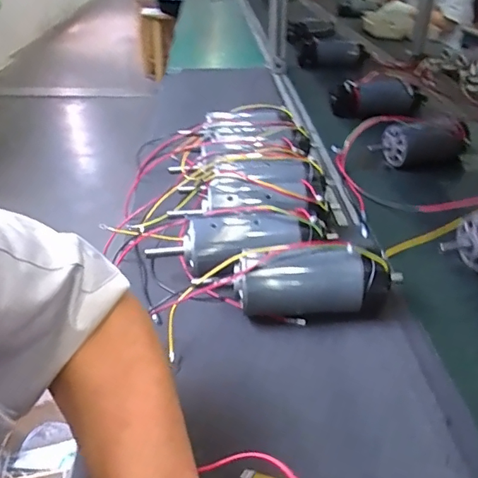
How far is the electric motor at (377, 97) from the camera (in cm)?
115.1
